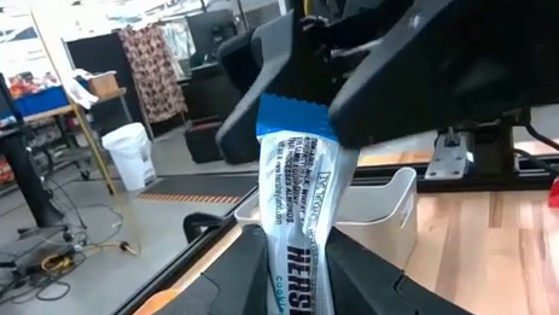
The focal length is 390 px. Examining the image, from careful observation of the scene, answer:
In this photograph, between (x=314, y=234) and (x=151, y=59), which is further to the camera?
(x=151, y=59)

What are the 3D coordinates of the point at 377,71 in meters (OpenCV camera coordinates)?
(0.024, -0.021, 0.099)

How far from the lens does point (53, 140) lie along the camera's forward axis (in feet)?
14.071

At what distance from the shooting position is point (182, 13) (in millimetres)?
4796

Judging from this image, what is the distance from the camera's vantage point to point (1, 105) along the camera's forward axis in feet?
10.131

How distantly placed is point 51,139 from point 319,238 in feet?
16.157

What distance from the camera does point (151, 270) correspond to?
228.4 centimetres

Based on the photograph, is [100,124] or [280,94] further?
[100,124]

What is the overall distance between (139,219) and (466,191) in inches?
117.89

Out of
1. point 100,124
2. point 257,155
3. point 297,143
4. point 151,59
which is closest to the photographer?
point 297,143

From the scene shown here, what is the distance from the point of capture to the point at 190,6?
4.800m

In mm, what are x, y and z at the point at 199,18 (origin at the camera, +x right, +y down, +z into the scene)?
(-903, -1556, 4399)

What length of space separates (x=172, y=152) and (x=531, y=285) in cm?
465.5

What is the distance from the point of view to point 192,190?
11.551ft

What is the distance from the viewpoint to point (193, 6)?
4.796 m

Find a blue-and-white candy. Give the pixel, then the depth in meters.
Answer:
[297,194], 0.103 meters

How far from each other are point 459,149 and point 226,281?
2.068ft

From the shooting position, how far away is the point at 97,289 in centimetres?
223.7
